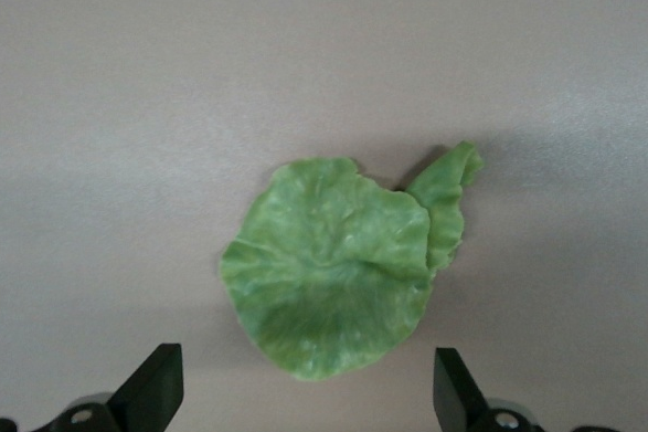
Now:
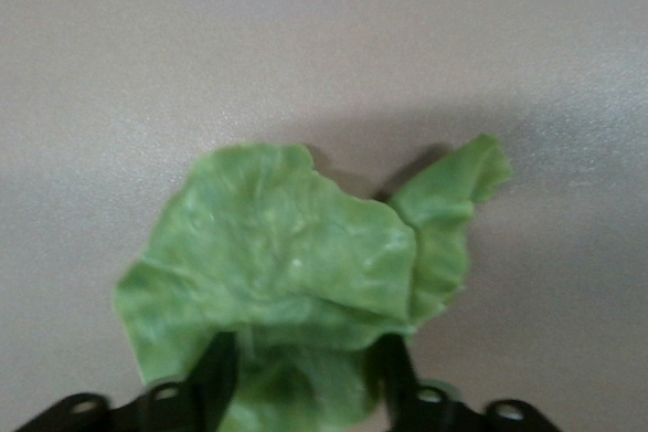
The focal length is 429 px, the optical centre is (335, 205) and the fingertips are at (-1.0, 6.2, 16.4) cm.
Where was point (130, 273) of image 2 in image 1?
[229, 249]
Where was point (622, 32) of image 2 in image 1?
[560, 84]
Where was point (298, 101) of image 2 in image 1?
[340, 119]
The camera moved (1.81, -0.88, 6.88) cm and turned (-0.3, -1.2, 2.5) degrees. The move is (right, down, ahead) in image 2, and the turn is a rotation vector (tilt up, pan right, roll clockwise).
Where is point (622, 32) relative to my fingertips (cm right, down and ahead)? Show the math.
In image 1: (560, 84)
Lens distortion: small
Without the rotation = (560, 84) rotated by (0.3, 1.2, -2.5) degrees = (566, 70)
Parallax in x = 566 − 622 = -56 px
Pixels from centre = 566 − 335 = 231 px
Depth = (focal length × move right − pixels from centre × move ahead) ÷ parallax = (429 × 1.81 − 231 × 6.88) ÷ (-56) = (776.49 − 1589.28) ÷ (-56) = -812.79 ÷ (-56) = 14.5 cm
Right of the camera = (x − centre x) × depth ÷ focal length = (622 − 335) × 14.5 ÷ 429 = 9.7 cm
Down from the camera = (y − centre y) × depth ÷ focal length = (32 − 205) × 14.5 ÷ 429 = -5.8 cm
From the fingertips = (right, down, depth) − fingertips = (9.7, -5.8, 14.5) − (-1.0, 6.2, 16.4) = (10.7, -12.0, -1.9) cm
Between the fingers? no
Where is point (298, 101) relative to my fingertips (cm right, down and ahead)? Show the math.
In image 1: (340, 119)
Lens distortion: small
Without the rotation = (340, 119) rotated by (0.3, 1.2, -2.5) degrees = (345, 116)
Parallax in x = 345 − 298 = 47 px
Pixels from centre = 345 − 335 = 10 px
Depth = (focal length × move right − pixels from centre × move ahead) ÷ parallax = (429 × 1.81 − 10 × 6.88) ÷ 47 = (776.49 − 68.8) ÷ 47 = 707.69 ÷ 47 = 15.1 cm
Right of the camera = (x − centre x) × depth ÷ focal length = (298 − 335) × 15.1 ÷ 429 = -1.3 cm
Down from the camera = (y − centre y) × depth ÷ focal length = (101 − 205) × 15.1 ÷ 429 = -3.7 cm
From the fingertips = (right, down, depth) − fingertips = (-1.3, -3.7, 15.1) − (-1.0, 6.2, 16.4) = (-0.3, -9.9, -1.3) cm
Between the fingers? no
